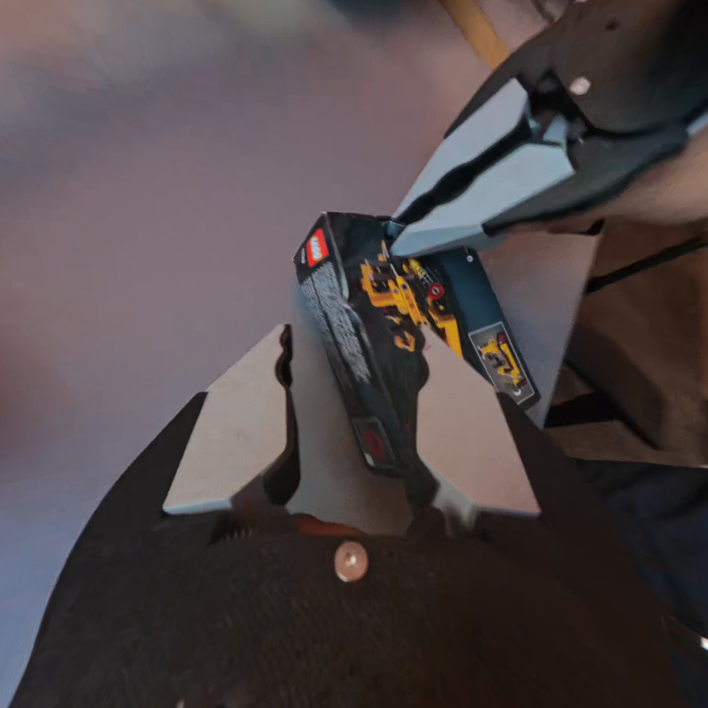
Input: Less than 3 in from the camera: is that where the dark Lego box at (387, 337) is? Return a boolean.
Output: false
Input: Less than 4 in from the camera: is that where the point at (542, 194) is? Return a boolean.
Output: false
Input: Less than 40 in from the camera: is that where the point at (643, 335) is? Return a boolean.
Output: false
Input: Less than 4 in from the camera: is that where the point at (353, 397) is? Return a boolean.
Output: false
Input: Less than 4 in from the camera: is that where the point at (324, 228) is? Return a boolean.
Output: false
